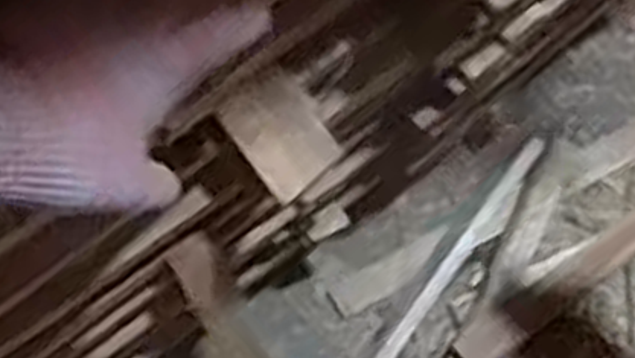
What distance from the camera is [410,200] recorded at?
4.483 feet

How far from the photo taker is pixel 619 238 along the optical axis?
4.359 ft

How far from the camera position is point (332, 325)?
4.377 feet

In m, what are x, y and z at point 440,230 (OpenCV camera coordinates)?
(0.140, 0.059, 1.338)

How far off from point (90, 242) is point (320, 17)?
0.209 metres

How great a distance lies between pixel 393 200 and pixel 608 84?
29.4cm

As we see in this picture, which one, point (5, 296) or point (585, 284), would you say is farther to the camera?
point (585, 284)

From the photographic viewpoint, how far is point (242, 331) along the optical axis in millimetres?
1337

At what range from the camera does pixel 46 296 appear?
2.601 ft

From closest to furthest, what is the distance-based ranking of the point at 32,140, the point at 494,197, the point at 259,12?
1. the point at 32,140
2. the point at 259,12
3. the point at 494,197

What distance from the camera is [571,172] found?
1.362 metres

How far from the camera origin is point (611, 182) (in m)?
1.358

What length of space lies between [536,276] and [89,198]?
86.6 centimetres

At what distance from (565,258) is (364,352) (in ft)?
0.820

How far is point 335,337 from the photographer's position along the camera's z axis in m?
1.330

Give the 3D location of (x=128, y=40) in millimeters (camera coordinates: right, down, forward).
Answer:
(-90, -66, 557)

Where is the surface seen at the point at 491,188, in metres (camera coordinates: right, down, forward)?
(0.194, 0.010, 1.313)

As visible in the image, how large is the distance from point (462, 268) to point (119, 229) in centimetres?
62.2

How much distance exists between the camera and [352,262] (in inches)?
53.25

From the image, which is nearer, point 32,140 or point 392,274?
point 32,140

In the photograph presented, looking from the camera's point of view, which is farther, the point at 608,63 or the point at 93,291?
the point at 608,63

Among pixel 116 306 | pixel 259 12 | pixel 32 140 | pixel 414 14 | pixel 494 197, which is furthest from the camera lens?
pixel 494 197

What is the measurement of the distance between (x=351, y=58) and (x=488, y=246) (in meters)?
0.581
